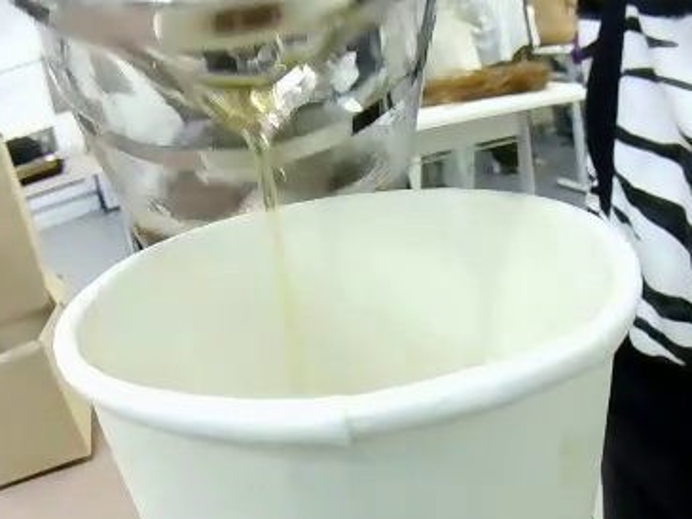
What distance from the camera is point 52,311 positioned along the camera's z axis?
52.1cm

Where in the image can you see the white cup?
(364,504)

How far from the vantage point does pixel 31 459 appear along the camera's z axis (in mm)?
435

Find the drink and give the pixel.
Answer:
[277,249]

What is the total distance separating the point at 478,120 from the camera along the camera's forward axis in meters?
1.748

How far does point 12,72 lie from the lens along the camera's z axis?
554.6 cm

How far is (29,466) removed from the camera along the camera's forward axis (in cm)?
43.6

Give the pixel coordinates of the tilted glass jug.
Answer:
(234,67)

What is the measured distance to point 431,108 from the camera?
179.1 cm

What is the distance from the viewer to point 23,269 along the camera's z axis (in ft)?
1.626

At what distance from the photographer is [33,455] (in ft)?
1.426
